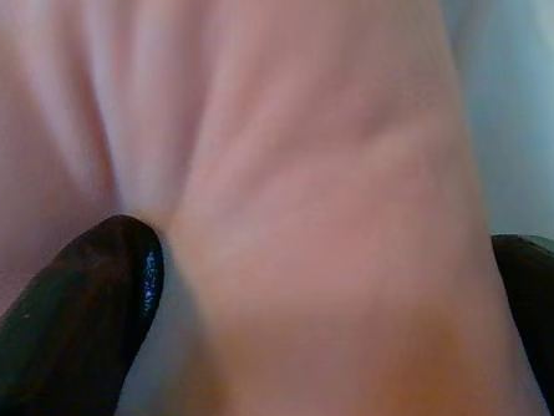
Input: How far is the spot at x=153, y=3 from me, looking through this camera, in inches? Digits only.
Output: 3.4
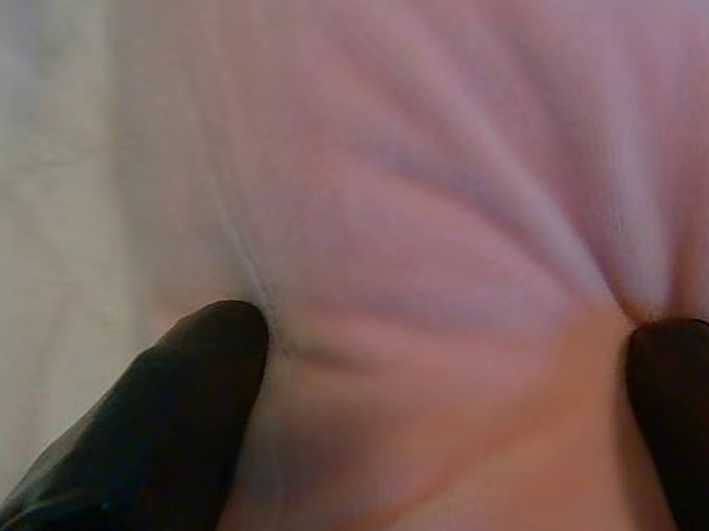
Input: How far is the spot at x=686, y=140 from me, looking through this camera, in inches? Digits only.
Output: 3.7
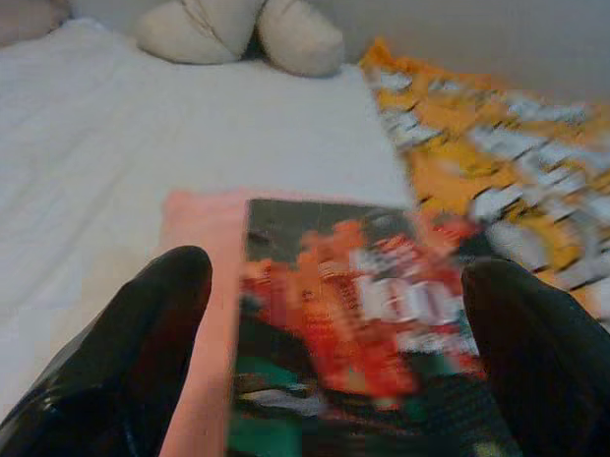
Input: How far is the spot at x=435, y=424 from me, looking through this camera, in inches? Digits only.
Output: 5.7
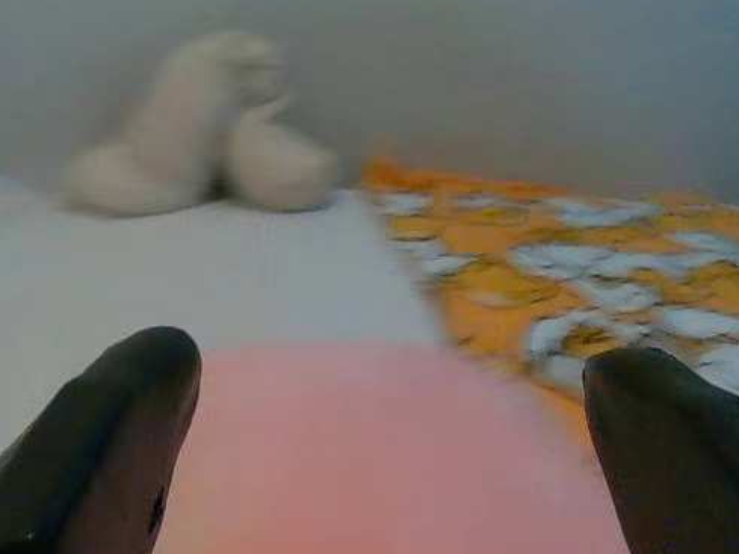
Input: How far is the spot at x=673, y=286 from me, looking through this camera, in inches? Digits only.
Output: 32.2
